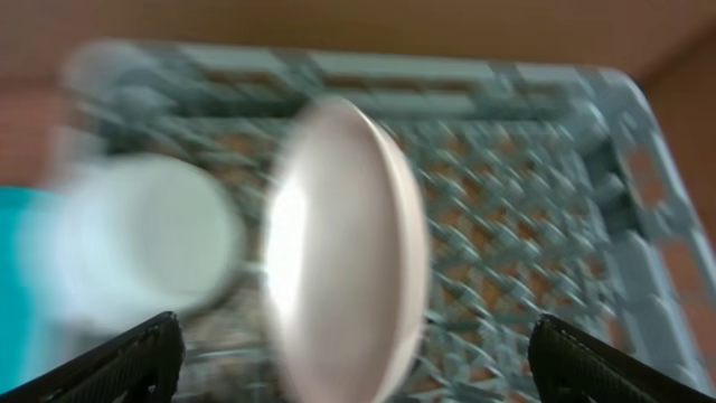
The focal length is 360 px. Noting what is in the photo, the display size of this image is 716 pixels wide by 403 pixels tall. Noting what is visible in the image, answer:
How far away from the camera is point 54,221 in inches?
7.48

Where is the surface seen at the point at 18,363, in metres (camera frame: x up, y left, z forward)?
(-0.120, 0.246, 0.264)

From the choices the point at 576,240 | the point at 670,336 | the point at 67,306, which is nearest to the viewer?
the point at 67,306

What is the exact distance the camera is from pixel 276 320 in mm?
265

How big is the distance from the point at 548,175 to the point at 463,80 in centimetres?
13.7

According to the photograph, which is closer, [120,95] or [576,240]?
[120,95]

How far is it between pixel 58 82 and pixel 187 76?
0.165 meters

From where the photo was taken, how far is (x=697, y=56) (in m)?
0.414

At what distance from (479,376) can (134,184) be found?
0.300 m

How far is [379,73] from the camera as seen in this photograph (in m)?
0.303

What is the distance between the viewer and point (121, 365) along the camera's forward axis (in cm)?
7.1

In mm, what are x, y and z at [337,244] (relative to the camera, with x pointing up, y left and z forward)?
(-28, 11, 228)

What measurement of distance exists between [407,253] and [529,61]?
360mm

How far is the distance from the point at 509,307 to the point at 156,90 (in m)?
0.351

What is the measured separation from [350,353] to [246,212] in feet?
0.566

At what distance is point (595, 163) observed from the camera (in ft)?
1.189

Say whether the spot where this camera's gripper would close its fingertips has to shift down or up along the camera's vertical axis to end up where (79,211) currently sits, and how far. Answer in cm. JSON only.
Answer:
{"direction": "up", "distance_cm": 2.9}

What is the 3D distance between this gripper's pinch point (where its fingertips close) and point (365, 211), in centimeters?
11.0

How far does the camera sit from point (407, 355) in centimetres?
14.5

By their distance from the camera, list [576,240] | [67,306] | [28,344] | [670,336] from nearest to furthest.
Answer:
[67,306] → [28,344] → [670,336] → [576,240]

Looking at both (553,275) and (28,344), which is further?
(553,275)

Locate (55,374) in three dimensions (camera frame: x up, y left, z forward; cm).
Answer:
(-3.0, 5.2, 6.2)

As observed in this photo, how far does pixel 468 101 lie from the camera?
1.139 feet

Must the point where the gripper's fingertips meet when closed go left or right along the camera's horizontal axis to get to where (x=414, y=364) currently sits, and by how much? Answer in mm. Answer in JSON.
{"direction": "right", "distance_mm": 50}

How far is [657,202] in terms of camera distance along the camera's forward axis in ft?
1.015

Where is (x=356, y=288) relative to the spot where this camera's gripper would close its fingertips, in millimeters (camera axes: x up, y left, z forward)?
(-13, -1, 102)
